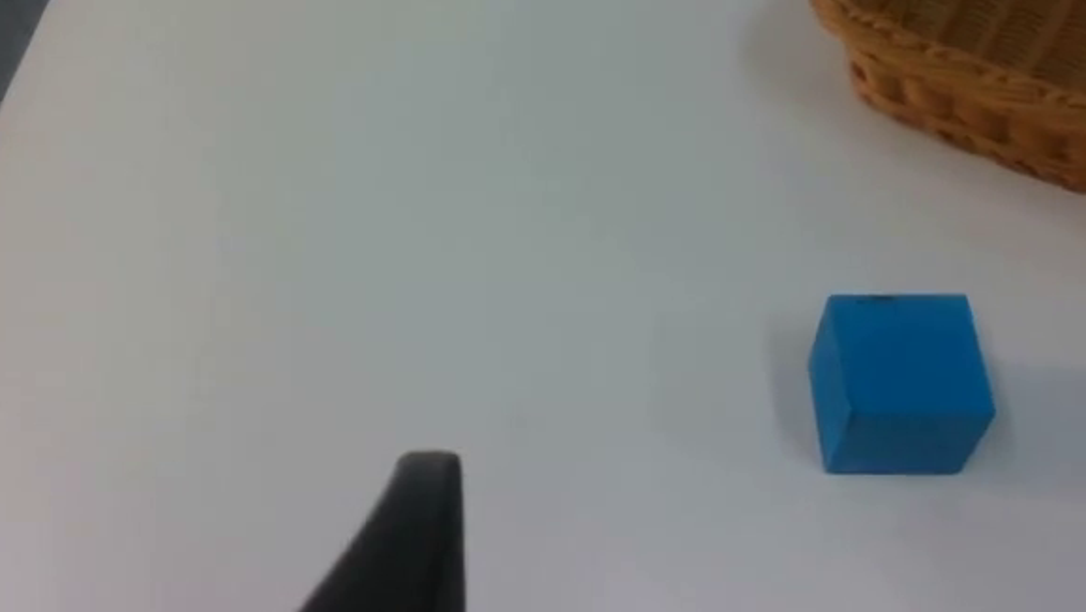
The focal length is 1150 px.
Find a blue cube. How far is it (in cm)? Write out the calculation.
Pixel: (899, 382)
Endpoints: (811, 384), (991, 384)
Apparent size = 991 - 811 = 180 px
Physical size: about 6.6 cm
Distance from the camera = focal length * physical size / apparent size = 1150 * 6.6 / 180 = 42.2 cm
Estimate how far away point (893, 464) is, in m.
0.425
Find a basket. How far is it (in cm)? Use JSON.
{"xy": [955, 87], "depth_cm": 47.2}
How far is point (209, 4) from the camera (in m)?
0.618
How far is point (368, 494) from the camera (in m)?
0.439
